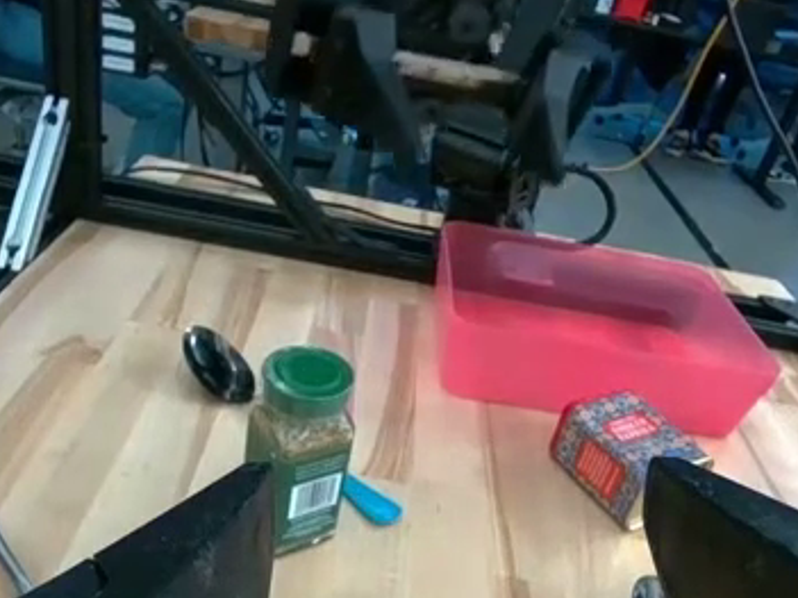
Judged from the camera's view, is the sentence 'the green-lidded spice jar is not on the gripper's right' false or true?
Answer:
true
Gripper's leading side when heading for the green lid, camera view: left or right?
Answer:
left
